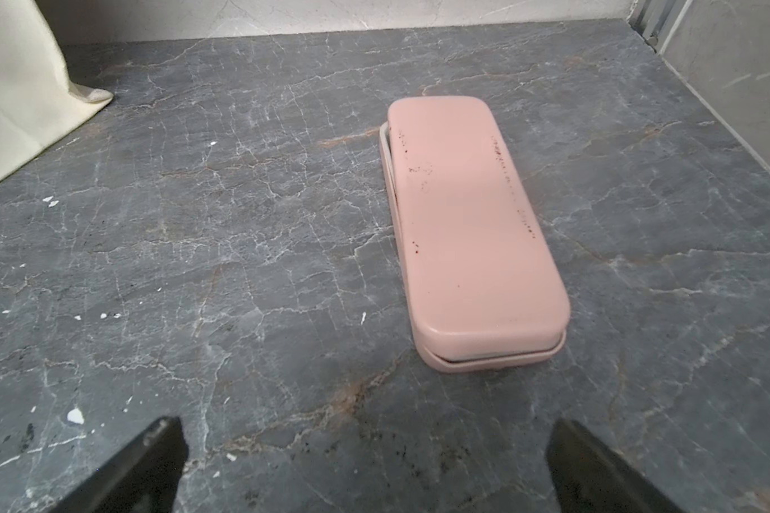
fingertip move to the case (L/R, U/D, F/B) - right: 47 millimetres; up: 2 millimetres; forward: 109 millimetres
